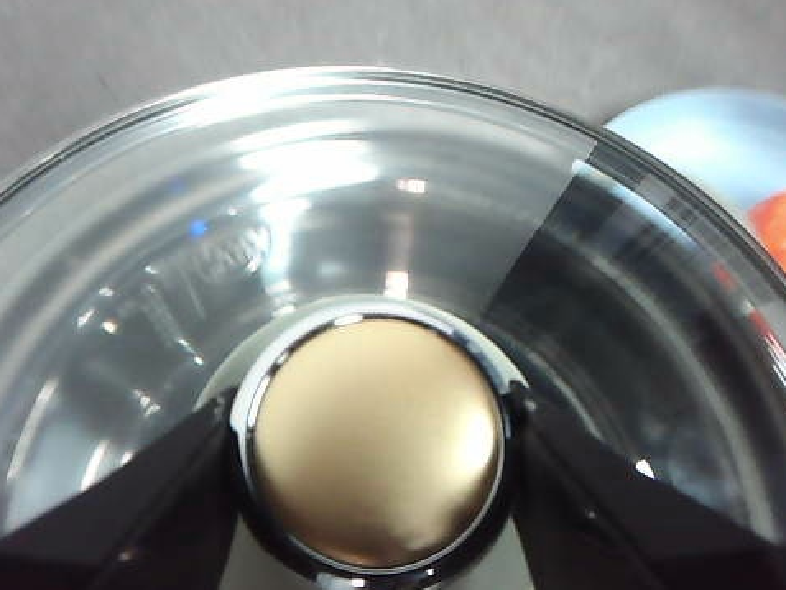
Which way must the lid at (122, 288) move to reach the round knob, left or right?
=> right
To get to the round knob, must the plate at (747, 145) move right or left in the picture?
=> left
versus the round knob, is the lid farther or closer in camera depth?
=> farther
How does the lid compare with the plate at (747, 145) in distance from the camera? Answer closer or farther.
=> closer
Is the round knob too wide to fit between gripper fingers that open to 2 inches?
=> no
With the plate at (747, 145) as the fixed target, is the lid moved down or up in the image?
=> up
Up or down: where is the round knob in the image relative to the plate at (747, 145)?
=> down
